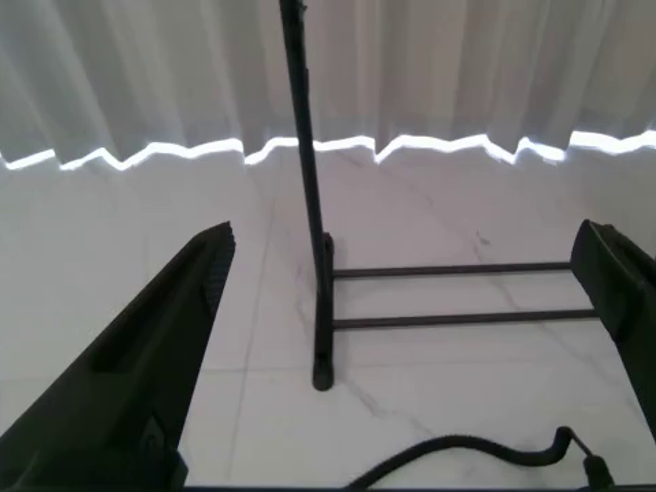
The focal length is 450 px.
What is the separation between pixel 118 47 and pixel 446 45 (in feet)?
3.007

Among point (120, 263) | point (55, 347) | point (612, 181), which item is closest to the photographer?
point (55, 347)

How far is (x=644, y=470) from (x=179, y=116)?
142.9 cm

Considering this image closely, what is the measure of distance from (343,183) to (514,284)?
0.576m

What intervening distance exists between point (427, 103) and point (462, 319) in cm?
75.0

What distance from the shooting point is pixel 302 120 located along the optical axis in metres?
0.615

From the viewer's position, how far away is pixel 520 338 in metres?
0.884

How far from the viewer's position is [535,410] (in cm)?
76.8

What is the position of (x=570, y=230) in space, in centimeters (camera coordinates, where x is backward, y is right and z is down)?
(-111.1, 63.9, -4.1)

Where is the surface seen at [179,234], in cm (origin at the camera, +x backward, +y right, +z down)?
(-116.7, -37.3, -2.9)

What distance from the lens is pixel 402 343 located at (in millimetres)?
895

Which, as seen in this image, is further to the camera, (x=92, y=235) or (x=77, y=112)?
(x=77, y=112)

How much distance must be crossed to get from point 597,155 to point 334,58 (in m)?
0.914

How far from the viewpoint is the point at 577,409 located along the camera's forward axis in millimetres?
763

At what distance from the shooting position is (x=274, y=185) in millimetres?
1330

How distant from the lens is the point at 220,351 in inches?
35.50

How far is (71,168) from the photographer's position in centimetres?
141.9

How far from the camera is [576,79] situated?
4.118ft

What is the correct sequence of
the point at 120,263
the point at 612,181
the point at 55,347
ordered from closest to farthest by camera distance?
1. the point at 55,347
2. the point at 120,263
3. the point at 612,181

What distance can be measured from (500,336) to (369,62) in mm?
837

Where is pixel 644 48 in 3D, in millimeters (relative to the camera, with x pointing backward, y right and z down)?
(-1222, 933, -584)

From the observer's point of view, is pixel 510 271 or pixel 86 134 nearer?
pixel 510 271

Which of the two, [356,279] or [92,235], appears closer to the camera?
[356,279]
